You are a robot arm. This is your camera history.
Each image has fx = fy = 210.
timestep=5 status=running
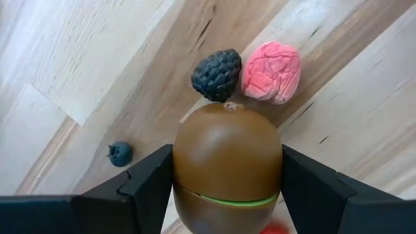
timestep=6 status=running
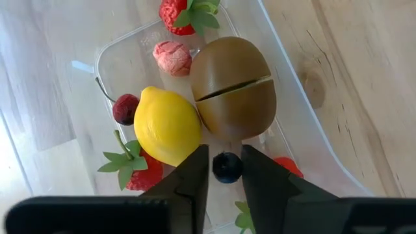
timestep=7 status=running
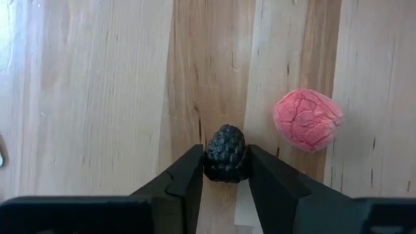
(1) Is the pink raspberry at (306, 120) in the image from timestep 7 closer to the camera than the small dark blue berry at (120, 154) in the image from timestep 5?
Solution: yes
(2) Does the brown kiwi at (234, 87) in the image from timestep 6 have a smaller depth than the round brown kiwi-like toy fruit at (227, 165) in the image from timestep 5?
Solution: no
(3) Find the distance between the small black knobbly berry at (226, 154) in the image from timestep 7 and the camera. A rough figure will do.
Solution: 4 inches
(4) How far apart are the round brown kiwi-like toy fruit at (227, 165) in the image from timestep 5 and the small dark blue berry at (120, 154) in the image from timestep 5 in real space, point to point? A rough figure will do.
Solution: 3 inches
